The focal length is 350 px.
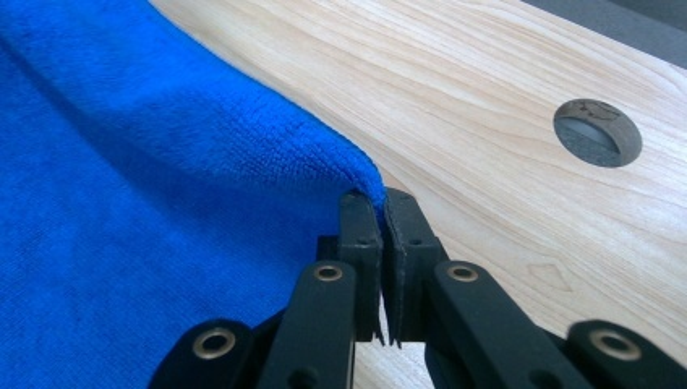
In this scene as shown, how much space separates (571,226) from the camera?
18.0 centimetres

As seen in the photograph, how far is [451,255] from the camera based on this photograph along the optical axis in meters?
0.173

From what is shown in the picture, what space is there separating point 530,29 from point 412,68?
9.5cm

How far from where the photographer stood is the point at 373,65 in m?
0.229

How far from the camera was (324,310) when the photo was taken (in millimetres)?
60

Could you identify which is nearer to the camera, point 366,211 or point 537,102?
point 366,211

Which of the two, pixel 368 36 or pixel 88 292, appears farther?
pixel 368 36

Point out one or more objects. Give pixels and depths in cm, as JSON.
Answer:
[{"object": "cloth", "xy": [145, 211], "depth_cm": 17.4}]

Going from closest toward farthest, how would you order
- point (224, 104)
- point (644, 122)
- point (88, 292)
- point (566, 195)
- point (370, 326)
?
point (370, 326) → point (224, 104) → point (88, 292) → point (566, 195) → point (644, 122)

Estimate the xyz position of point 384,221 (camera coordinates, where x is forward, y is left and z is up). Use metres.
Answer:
(0.092, -0.011, -0.007)

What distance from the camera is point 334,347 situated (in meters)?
0.052

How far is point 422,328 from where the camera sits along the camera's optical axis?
0.251 feet

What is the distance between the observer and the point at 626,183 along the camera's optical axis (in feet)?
0.629

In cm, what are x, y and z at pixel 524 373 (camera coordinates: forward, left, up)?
(4.7, -2.4, -2.4)

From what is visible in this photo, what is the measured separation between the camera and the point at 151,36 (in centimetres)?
16.4

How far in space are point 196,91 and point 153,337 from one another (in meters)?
0.101

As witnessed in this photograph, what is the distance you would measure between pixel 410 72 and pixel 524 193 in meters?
0.103
